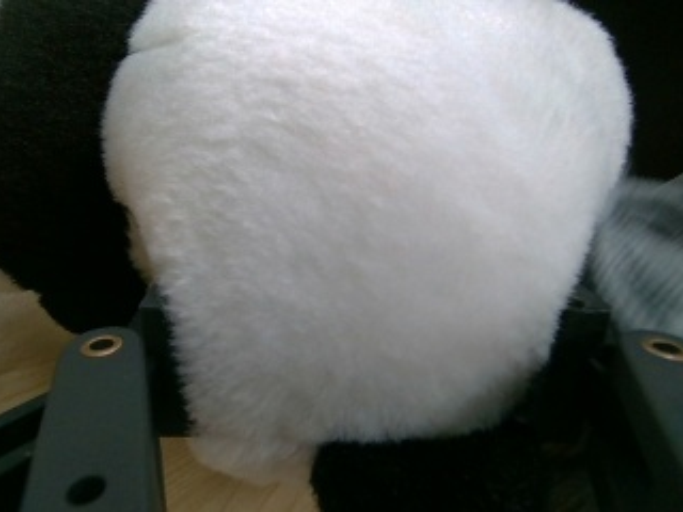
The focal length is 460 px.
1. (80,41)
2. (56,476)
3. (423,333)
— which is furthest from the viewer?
(80,41)

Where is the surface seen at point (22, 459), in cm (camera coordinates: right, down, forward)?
(-4.6, 2.9, 6.2)

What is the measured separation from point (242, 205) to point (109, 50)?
57mm

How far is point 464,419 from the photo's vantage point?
7.3 centimetres

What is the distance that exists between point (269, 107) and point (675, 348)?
0.069 meters

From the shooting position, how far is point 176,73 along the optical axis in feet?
0.218

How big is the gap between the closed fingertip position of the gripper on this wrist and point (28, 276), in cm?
8.4

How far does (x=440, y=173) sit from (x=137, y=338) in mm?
53

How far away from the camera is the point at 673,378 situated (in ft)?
0.211

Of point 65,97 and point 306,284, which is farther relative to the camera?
point 65,97

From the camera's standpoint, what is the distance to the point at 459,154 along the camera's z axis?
0.064 metres

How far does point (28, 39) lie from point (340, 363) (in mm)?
95

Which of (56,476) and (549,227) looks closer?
(56,476)

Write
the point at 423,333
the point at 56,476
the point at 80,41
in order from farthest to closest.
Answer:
the point at 80,41
the point at 423,333
the point at 56,476

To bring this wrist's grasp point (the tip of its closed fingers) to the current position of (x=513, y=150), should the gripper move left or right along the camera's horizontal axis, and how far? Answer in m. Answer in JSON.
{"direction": "right", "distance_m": 0.023}

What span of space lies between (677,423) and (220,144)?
0.066 metres

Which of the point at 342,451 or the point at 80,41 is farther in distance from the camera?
the point at 80,41

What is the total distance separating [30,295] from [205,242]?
0.166 metres

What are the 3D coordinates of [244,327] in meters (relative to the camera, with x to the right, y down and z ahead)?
(-0.017, 0.012, 0.079)

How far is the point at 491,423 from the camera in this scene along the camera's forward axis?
0.075m

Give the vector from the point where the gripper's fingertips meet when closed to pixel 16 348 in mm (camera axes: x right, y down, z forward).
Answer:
(-130, 35, 62)

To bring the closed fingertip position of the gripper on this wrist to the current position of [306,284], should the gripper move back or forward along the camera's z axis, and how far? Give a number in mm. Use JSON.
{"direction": "back", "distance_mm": 36}

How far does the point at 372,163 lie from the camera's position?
62 mm

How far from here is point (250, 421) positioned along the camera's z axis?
73 mm

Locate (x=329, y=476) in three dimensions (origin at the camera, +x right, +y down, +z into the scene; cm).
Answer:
(-0.2, 3.4, 7.0)

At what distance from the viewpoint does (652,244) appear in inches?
6.12

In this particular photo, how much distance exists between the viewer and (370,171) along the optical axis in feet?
0.203
